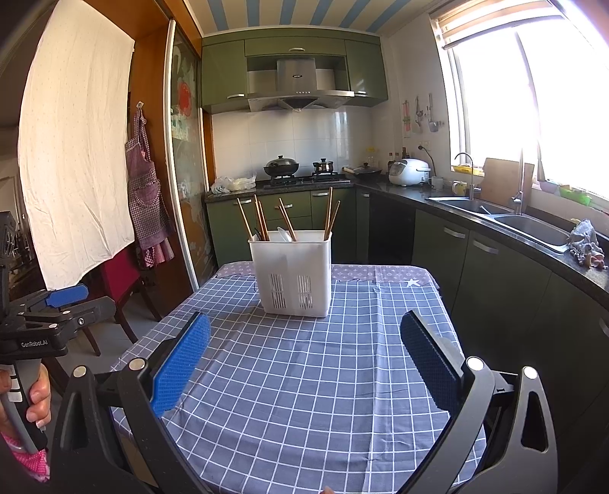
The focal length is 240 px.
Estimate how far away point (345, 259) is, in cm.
220.8
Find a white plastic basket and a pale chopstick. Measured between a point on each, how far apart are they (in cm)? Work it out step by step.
White plastic basket: pixel (292, 271), depth ~ 41.3 cm
Pale chopstick: pixel (328, 230), depth ~ 42.3 cm
Gap in the image plane ~ 9.8 cm
Depth gap = 42.3 - 41.3 = 1.0 cm
Straight-line distance = sqrt(gap in the image plane**2 + depth gap**2) = sqrt(9.8**2 + 1.0**2) = 9.9 cm
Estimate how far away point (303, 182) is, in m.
2.025
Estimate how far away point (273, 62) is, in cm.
169.9
